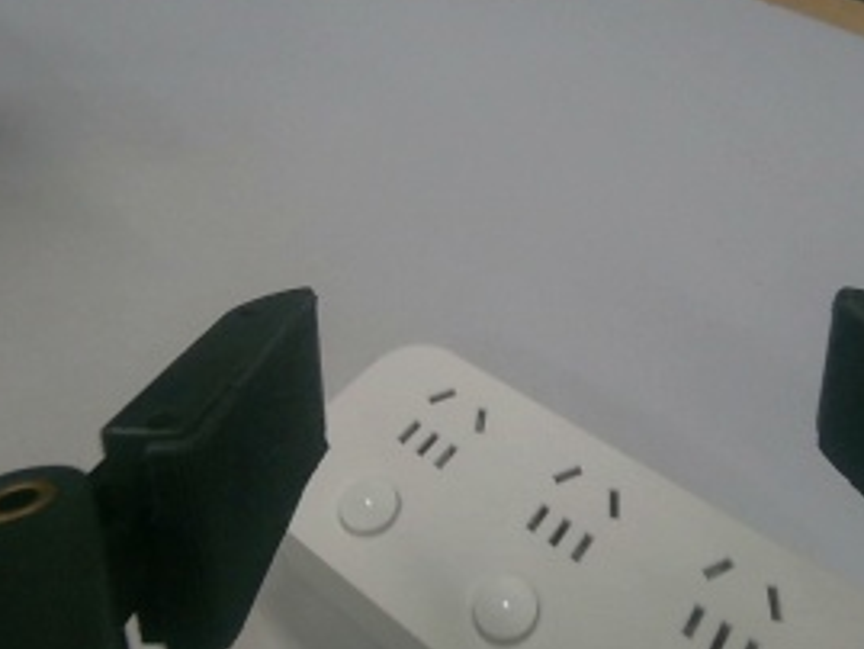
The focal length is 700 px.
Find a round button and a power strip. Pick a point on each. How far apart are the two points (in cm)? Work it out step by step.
Round button: pixel (505, 599), depth ≈ 15.9 cm
Power strip: pixel (496, 541), depth ≈ 16.9 cm
Difference across the image ≈ 1.0 cm
Depth difference = 16.9 − 15.9 = 1.0 cm
Straight-line distance = √(difference across the image² + depth difference²) = √(1.0² + 1.0²) = 1.4 cm
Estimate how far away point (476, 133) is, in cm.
34.7
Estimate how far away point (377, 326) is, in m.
0.26
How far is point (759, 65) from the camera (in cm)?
40.0
